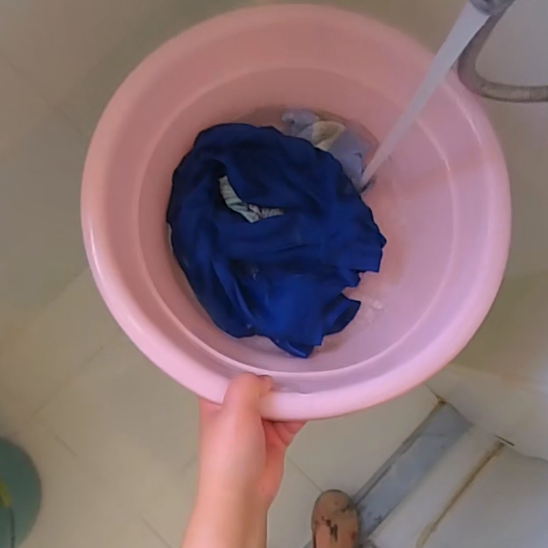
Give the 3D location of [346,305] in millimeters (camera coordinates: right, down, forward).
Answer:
(72, 32, 478)

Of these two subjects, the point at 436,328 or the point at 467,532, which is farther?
the point at 467,532

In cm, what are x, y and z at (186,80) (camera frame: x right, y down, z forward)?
(-7.4, -16.3, 42.5)

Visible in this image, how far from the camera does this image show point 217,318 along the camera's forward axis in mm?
466

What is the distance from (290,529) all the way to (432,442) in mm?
343

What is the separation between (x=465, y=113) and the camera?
0.41 m

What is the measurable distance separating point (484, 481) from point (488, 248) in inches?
29.58

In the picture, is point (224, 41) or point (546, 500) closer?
point (224, 41)

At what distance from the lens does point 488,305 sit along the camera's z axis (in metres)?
0.38

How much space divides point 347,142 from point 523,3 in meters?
0.19

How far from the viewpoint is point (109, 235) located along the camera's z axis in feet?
1.29

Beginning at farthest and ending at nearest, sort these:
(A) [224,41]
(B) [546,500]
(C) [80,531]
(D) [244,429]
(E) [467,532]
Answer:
(C) [80,531] > (E) [467,532] > (B) [546,500] > (A) [224,41] > (D) [244,429]

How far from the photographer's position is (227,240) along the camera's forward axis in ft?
1.48

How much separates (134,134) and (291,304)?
20.0 centimetres

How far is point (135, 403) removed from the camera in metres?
1.31

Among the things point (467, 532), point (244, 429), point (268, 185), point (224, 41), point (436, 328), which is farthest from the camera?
point (467, 532)

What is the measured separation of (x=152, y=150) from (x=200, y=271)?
116 millimetres

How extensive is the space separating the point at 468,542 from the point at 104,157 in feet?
3.02

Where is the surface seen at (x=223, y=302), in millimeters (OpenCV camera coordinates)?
(-46, 27, 455)

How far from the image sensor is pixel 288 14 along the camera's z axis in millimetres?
420

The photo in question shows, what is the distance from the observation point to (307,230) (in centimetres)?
47.1

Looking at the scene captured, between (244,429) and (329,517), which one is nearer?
(244,429)

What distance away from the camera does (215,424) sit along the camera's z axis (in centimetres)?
34.3
